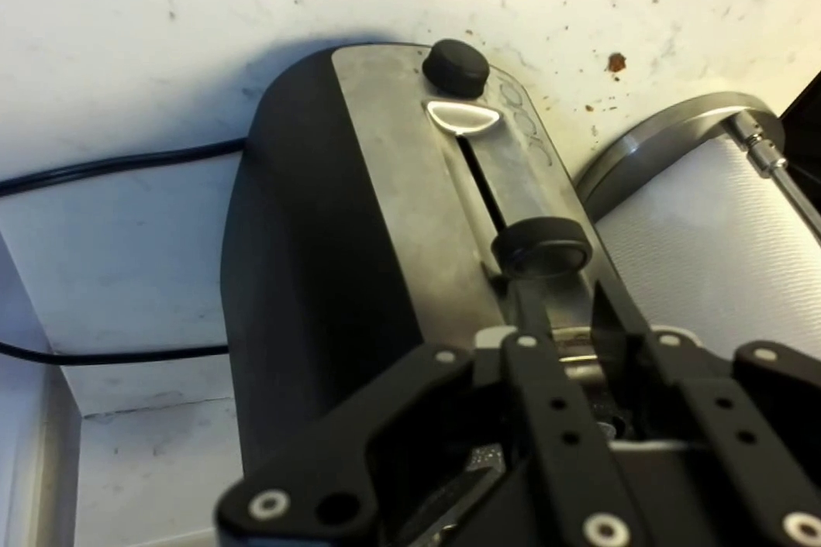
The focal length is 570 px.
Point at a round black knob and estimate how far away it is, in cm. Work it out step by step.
Position in the image: (456, 65)
Edges: (427, 55), (486, 80)
Apparent size = sqrt((486 - 427)**2 + (80 - 55)**2) = 64 px
Real size ~ 2.6 cm
Distance = focal length * real size / apparent size = 570 * 2.6 / 64 = 23.2 cm
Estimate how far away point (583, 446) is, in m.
0.087
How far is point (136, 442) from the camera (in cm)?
45.9
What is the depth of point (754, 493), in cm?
7.4
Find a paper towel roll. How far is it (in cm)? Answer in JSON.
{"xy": [725, 269], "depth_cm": 34.8}
